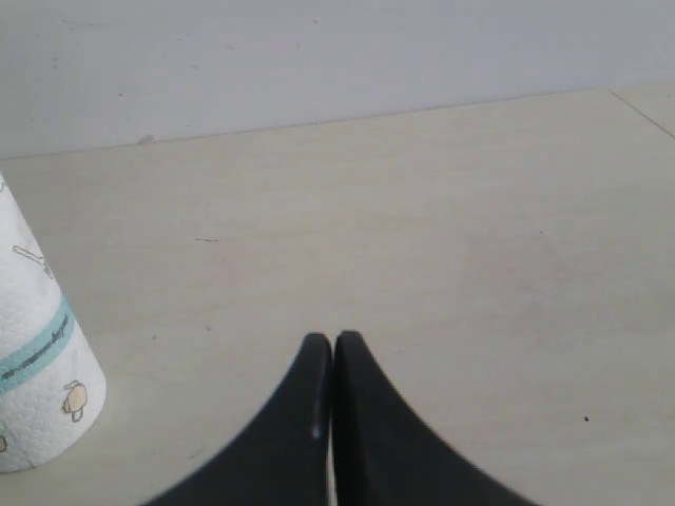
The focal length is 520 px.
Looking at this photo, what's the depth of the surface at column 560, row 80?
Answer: 66.7 cm from the camera.
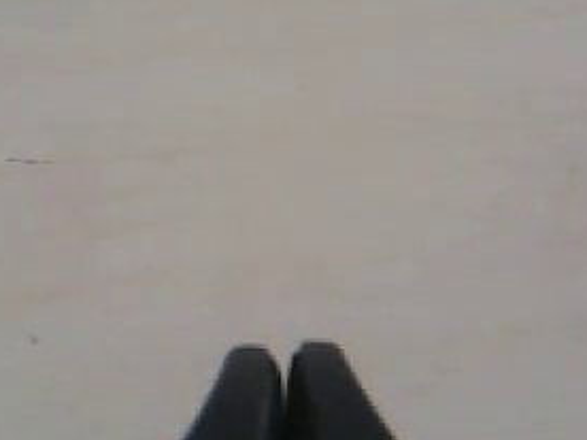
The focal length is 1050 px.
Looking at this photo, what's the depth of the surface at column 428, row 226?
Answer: 41.6 cm from the camera.
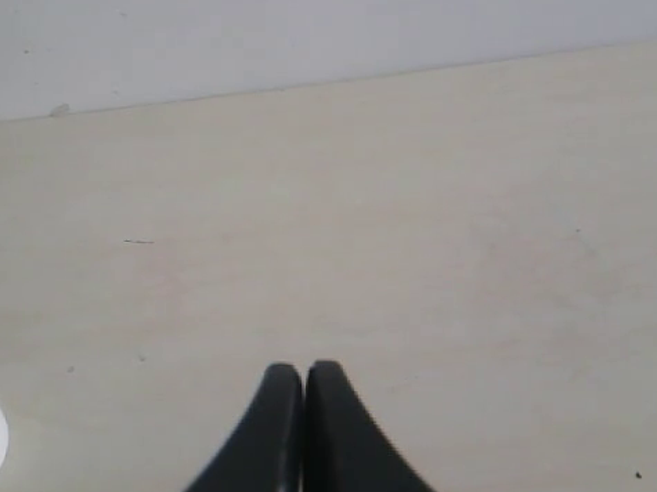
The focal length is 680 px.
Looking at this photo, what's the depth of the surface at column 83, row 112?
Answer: 66.9 cm from the camera.
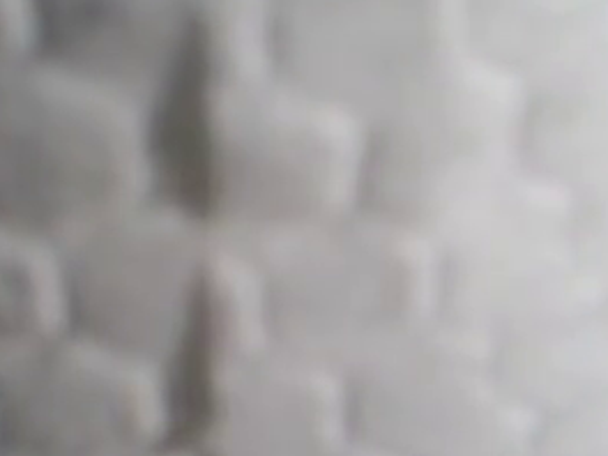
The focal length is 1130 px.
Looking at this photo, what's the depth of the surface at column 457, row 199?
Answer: 5.3 cm from the camera.
